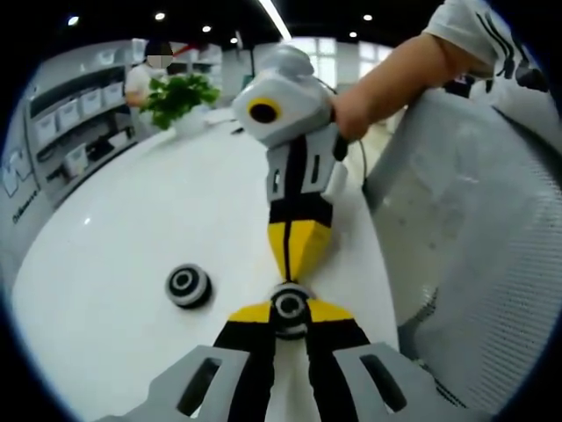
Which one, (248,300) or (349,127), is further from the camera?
(349,127)

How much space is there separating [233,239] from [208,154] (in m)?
0.333

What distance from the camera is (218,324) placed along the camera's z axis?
4.90 inches

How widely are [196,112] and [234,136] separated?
29.2 cm

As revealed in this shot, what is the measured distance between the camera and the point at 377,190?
26.1 cm

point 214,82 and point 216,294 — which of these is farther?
point 214,82

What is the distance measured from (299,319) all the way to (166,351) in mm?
115

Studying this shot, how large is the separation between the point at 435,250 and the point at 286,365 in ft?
0.563

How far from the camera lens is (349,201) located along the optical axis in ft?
0.809

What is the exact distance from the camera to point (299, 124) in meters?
0.144

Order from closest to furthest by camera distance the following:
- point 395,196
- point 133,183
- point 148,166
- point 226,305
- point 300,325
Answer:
point 300,325, point 226,305, point 395,196, point 133,183, point 148,166

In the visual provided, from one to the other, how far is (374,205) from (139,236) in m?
0.354

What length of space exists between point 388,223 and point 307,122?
170 millimetres

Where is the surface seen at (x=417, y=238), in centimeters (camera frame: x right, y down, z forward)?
(14.7, 2.5, 17.0)

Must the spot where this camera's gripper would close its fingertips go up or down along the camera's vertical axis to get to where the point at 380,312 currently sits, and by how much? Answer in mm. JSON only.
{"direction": "down", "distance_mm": 21}

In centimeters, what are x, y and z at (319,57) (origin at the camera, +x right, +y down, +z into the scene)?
(79.8, -379.6, 321.2)

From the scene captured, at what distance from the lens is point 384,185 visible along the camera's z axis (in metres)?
0.249

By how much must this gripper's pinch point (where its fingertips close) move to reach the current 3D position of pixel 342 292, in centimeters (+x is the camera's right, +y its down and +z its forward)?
(4.4, 0.6, 3.0)

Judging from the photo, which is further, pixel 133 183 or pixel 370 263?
pixel 133 183

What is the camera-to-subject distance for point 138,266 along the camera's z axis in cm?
16.6

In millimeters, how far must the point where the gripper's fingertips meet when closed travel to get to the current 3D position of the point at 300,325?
17

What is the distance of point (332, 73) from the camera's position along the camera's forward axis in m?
3.413

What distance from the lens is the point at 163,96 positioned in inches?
19.61

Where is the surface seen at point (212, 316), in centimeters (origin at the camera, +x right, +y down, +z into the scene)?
(-6.0, 8.2, 13.1)

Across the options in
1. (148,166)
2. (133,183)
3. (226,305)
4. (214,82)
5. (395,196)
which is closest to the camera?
(226,305)

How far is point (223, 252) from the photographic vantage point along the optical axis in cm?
18.5

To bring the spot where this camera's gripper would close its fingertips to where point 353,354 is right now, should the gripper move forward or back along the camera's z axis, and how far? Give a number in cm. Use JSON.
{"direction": "back", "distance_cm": 6.1}
